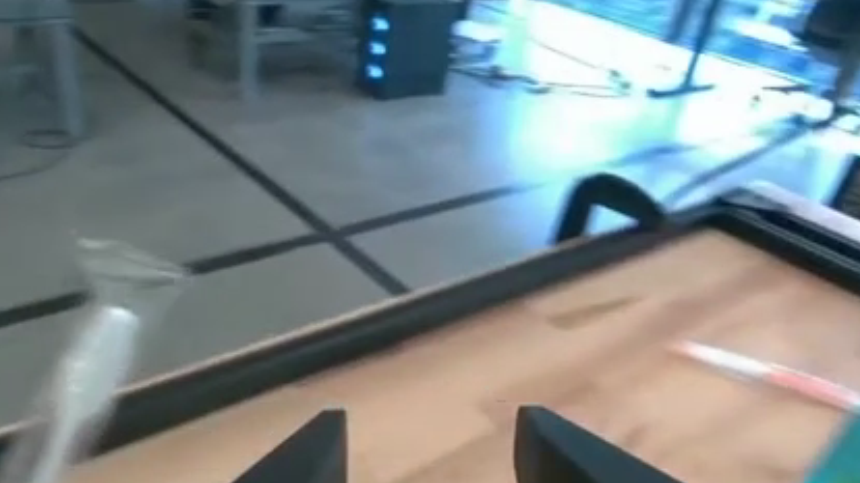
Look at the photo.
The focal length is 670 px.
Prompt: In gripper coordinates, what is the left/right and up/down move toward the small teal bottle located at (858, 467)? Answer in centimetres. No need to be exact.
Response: right by 24 centimeters, down by 14 centimeters

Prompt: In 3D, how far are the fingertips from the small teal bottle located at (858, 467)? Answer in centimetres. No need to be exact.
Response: roughly 34 centimeters

